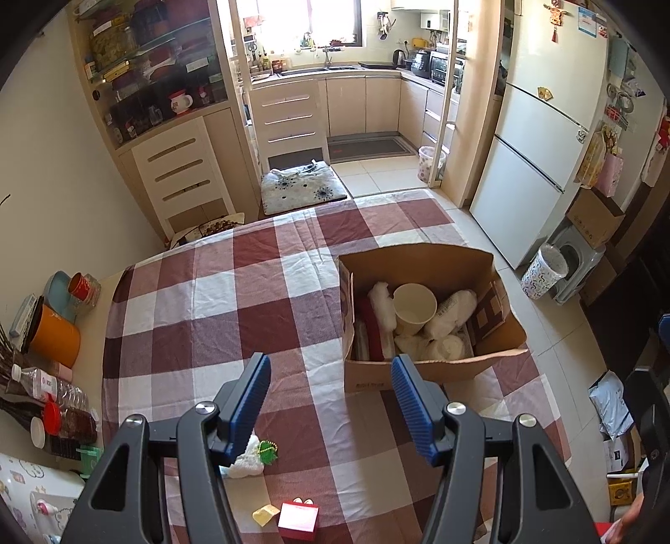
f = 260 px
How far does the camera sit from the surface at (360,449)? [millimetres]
It's about 328 mm away.
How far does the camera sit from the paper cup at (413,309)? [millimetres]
It's about 385 mm away.
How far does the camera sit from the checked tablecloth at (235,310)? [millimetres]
It's about 472 mm away.
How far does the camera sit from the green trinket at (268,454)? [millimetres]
It's about 311 mm away.
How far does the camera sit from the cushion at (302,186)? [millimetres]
It's about 1162 mm away.
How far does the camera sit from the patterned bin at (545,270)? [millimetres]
It's about 1042 mm away.
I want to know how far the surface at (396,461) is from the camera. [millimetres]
It's roughly 313 mm from the lens.
